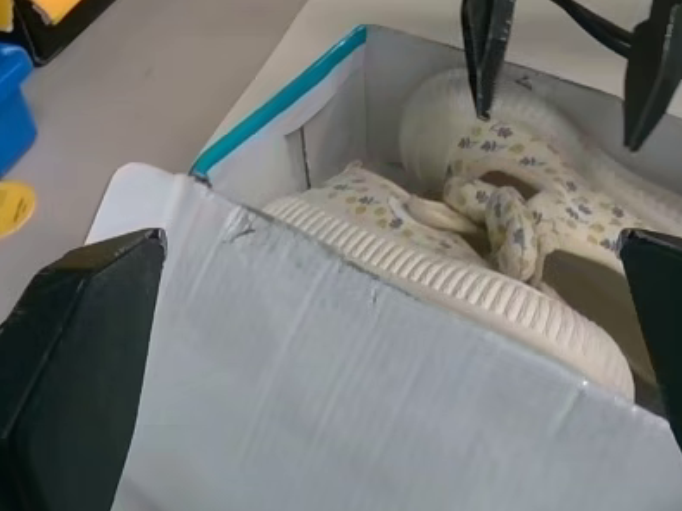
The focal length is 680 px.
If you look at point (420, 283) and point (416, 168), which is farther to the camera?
point (416, 168)

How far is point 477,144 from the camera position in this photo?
275mm

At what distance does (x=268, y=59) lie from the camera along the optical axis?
0.451 m

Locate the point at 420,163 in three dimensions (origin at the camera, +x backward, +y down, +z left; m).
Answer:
(-0.298, -0.040, -0.034)

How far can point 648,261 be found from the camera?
96 millimetres

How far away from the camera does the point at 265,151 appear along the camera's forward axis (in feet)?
0.919

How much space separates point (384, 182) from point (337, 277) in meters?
0.077

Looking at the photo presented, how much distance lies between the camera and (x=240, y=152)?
267 mm

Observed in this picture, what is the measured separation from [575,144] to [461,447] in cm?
14.9

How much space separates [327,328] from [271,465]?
0.045 meters

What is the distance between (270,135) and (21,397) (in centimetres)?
22.6

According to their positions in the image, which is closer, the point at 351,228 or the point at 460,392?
the point at 460,392

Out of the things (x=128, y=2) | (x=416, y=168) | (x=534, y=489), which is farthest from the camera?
(x=128, y=2)

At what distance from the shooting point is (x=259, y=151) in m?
0.277

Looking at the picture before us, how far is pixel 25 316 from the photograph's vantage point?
0.070 metres

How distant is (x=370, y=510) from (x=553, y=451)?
0.054 metres

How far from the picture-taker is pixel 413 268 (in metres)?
0.212

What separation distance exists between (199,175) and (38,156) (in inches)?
8.14

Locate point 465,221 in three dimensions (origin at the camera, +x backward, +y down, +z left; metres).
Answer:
(-0.256, -0.012, -0.046)

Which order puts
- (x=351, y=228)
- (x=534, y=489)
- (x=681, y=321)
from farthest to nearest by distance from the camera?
(x=351, y=228), (x=534, y=489), (x=681, y=321)

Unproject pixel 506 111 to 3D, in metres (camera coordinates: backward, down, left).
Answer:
(-0.278, -0.059, -0.068)

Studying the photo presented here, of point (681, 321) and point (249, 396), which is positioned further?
point (249, 396)

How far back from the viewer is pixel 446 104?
0.287 m
